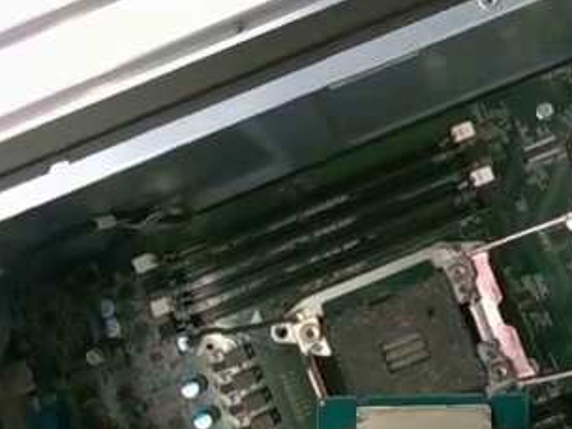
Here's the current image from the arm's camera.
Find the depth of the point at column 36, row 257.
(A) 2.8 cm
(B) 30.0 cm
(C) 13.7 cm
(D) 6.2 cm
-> (B) 30.0 cm
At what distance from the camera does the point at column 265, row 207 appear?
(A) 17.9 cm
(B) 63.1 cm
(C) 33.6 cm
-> (C) 33.6 cm
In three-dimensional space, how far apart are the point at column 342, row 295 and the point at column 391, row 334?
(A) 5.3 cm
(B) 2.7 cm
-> (B) 2.7 cm
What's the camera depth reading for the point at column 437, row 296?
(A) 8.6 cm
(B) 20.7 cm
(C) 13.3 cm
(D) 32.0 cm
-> (D) 32.0 cm
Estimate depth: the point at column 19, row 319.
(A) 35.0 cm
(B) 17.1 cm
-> (A) 35.0 cm
